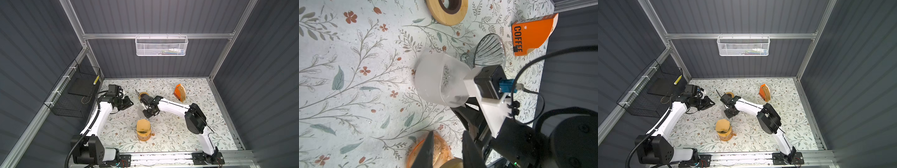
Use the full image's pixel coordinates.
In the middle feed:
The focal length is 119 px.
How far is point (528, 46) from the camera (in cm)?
41.2
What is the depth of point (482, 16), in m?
0.341
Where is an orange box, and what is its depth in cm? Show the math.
Location: (533, 34)
Edges: (533, 19), (538, 47)
Apparent size = sqrt((538 - 533)**2 + (47 - 19)**2) = 28 px
Real size ~ 8.6 cm
Depth = focal length * real size / apparent size = 119 * 8.6 / 28 = 36.5 cm
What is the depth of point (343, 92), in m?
0.187
